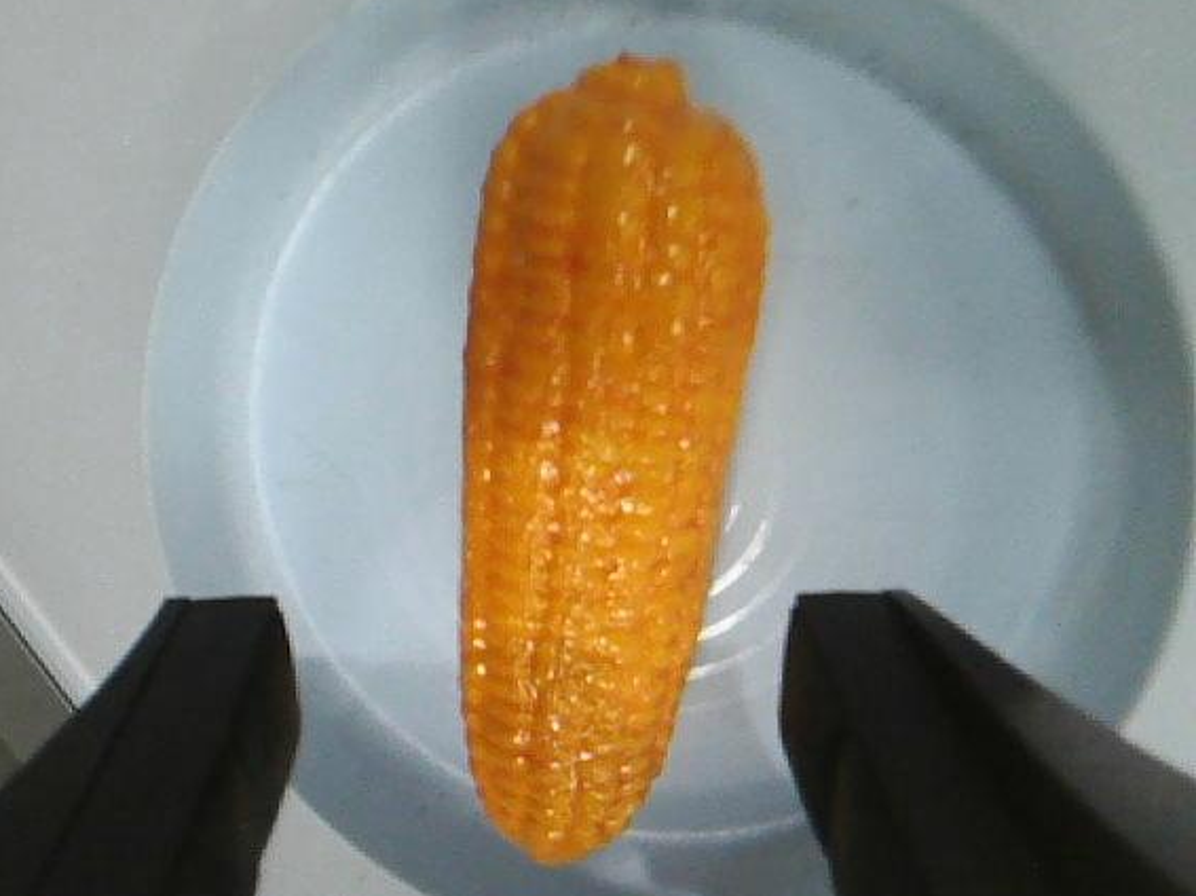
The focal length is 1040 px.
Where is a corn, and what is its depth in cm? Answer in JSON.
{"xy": [626, 225], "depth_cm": 14.6}
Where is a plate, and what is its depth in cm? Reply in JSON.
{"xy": [968, 419], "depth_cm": 18.0}
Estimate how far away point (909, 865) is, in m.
0.08
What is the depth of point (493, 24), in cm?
18.8
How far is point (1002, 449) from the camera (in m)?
0.18
